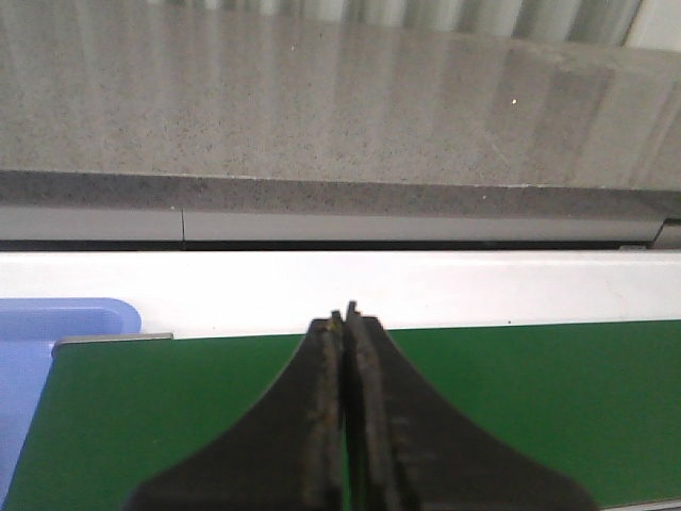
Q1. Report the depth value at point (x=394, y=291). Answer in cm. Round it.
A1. 55 cm

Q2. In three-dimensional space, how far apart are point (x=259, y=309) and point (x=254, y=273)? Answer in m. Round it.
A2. 0.05 m

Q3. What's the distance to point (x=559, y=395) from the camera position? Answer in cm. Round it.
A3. 38 cm

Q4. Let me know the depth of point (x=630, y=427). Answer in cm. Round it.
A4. 36 cm

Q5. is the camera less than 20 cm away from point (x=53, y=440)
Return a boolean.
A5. false

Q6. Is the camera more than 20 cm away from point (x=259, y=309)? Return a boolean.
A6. true

